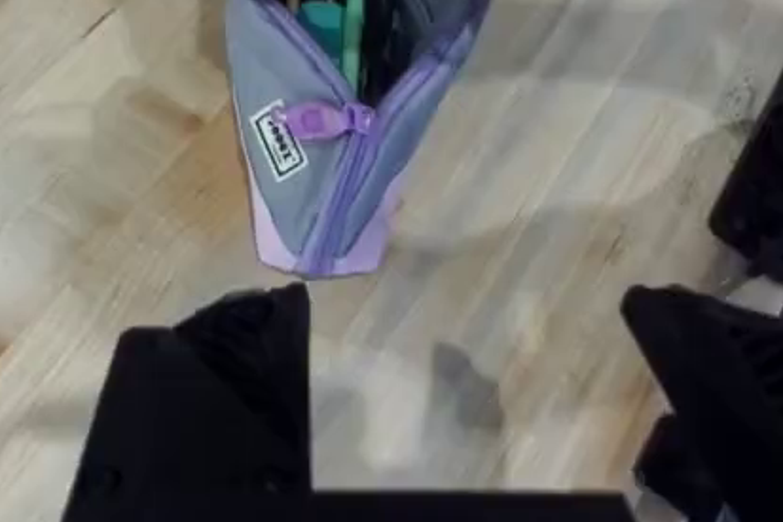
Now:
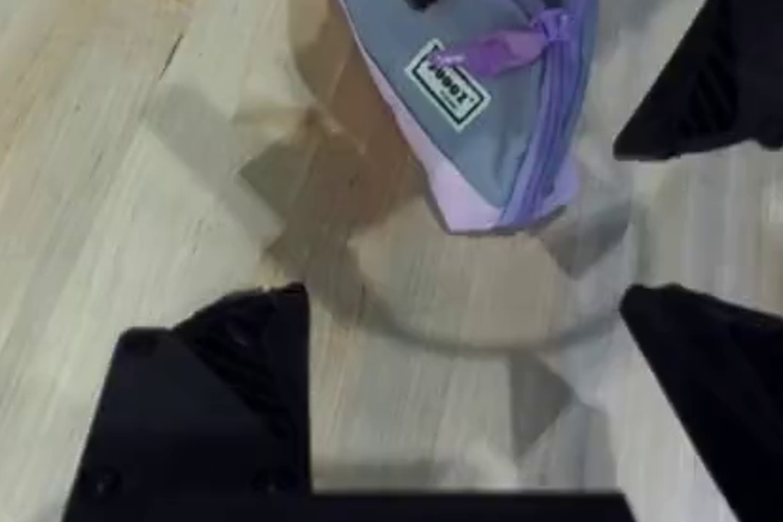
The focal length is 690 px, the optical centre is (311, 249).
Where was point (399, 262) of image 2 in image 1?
[210, 271]
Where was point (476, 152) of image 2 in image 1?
[286, 205]
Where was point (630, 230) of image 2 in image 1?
[410, 314]
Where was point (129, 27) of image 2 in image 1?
out of view
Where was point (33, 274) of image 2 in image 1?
out of view
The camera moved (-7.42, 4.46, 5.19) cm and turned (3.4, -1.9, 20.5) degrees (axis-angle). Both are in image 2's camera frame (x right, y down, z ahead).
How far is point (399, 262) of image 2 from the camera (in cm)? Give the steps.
Match in image 1: (210, 271)
Lens distortion: small
Without the rotation = (210, 271) rotated by (-3.4, 1.9, -20.5) degrees = (254, 341)
Parallax in x = 254 - 399 = -145 px
Pixels from centre = 254 - 311 = -57 px
Depth = (focal length · move right - pixels from centre · move ahead) / parallax = (690 · (-7.42) - (-57) · 5.19) / (-145) = (-5119.8 - (-295.83)) / (-145) = -4823.97 / (-145) = 33.3 cm
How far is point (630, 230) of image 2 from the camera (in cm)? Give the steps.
Match in image 1: (410, 314)
Lens distortion: small
Without the rotation = (410, 314) rotated by (-3.4, 1.9, -20.5) degrees = (458, 312)
Parallax in x = 458 - 630 = -172 px
Pixels from centre = 458 - 311 = 147 px
Depth = (focal length · move right - pixels from centre · move ahead) / parallax = (690 · (-7.42) - 147 · 5.19) / (-172) = (-5119.8 - 762.93) / (-172) = -5882.73 / (-172) = 34.2 cm
